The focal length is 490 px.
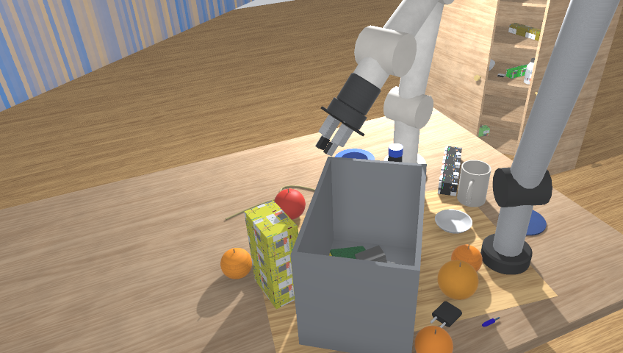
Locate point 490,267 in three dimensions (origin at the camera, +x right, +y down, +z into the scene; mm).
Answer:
(373, 189, 1018)

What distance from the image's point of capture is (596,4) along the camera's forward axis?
64.7cm

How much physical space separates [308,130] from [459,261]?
196.3 cm

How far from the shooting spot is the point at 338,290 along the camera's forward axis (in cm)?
78.9

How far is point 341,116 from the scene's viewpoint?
98.3 centimetres

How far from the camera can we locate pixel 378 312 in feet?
2.609

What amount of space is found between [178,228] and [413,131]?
63.6cm

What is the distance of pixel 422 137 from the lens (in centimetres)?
150.1

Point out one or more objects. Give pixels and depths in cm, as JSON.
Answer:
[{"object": "mug", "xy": [474, 184], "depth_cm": 116.4}, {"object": "bowl", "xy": [453, 220], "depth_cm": 115.4}, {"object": "box", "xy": [449, 170], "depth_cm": 127.2}]

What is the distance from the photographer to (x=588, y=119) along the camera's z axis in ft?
7.309

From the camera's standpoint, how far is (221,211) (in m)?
1.236

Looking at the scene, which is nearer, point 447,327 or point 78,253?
point 447,327

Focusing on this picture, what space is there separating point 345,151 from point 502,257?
21.85 inches

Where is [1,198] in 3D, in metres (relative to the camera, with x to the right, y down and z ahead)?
(-1.534, 0.107, 2.411)

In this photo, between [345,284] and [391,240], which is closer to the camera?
[345,284]

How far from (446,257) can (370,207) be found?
198 millimetres

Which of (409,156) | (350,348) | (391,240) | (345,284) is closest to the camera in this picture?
(345,284)

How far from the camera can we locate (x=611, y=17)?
666 mm
